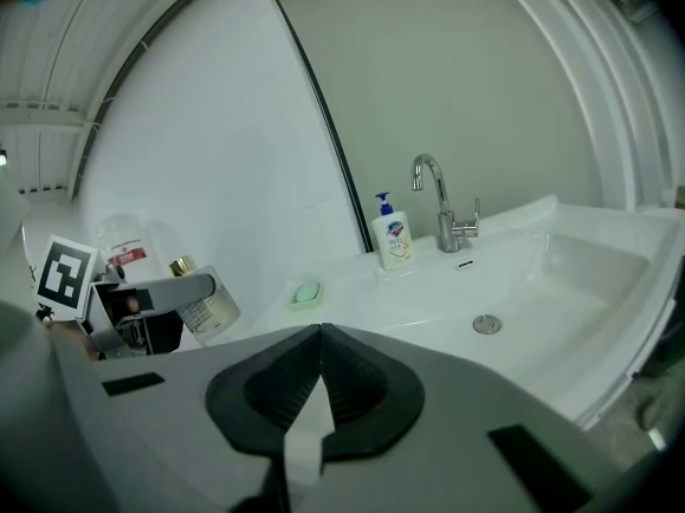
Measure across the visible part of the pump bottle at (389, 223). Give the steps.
Physical size ~ 18.7 cm
Edges: (383, 197), (401, 267)
Size in the image = sqrt((401 - 383)**2 + (267 - 197)**2) = 72 px
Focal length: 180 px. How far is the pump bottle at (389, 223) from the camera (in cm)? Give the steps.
Distance from the camera = focal length * physical size / size in the image = 180 * 18.7 / 72 = 46.8 cm
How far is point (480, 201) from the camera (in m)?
0.550
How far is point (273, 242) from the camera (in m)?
0.605
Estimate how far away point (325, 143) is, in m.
0.501
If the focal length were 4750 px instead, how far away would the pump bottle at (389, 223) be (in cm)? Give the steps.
Distance from the camera = focal length * physical size / size in the image = 4750 * 18.7 / 72 = 1233.7 cm
